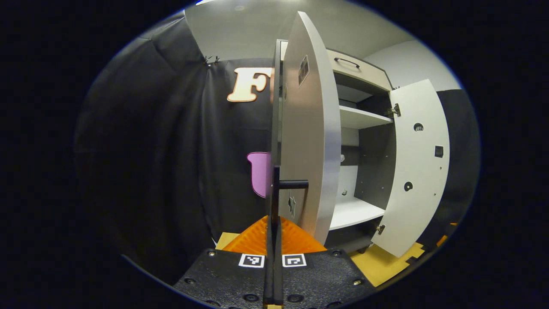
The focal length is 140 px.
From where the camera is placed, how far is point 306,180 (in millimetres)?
123

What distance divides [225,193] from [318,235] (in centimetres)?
58.8

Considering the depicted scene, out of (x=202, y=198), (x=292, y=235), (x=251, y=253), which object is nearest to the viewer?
(x=251, y=253)

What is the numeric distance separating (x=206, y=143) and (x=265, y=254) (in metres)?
0.619

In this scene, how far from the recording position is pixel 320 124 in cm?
10.3

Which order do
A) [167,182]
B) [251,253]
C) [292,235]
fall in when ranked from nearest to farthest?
1. [251,253]
2. [292,235]
3. [167,182]

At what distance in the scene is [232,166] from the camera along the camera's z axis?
598 millimetres

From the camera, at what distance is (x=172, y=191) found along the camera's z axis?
1.507 ft

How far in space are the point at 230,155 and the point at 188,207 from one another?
1.215 feet

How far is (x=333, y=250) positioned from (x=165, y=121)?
0.649 metres

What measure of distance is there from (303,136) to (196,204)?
2.266ft

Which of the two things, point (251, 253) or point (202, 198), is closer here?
point (251, 253)

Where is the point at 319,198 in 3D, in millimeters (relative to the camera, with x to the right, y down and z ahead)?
(36, 38, 101)

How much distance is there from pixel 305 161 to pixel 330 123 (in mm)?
50

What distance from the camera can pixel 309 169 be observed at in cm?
12.2

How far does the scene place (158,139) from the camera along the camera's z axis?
39.9 cm

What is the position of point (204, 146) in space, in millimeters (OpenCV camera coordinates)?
(-326, -51, 585)

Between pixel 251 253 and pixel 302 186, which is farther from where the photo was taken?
pixel 302 186

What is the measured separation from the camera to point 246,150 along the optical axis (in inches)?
23.44

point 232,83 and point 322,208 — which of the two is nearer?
point 322,208

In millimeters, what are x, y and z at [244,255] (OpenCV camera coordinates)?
(-18, 66, 60)

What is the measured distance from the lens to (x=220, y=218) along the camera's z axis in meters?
0.617

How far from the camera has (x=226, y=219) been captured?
619mm
